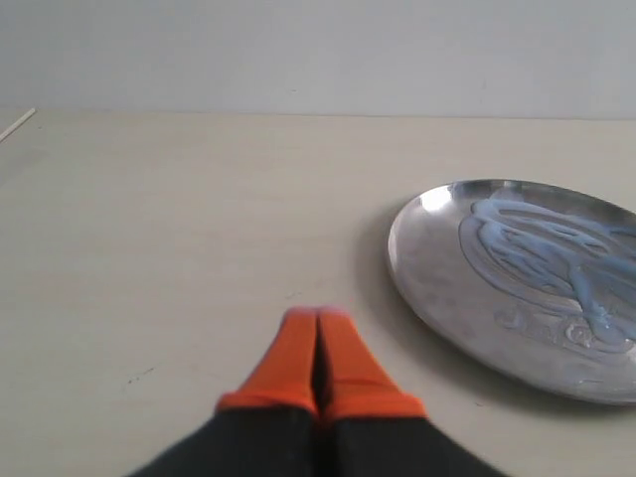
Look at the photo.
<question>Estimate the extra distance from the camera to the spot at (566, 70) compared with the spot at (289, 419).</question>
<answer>55.4 cm</answer>
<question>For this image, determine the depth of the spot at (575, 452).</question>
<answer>27.5 cm</answer>
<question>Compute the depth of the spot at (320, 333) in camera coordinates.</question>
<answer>10.4 cm</answer>
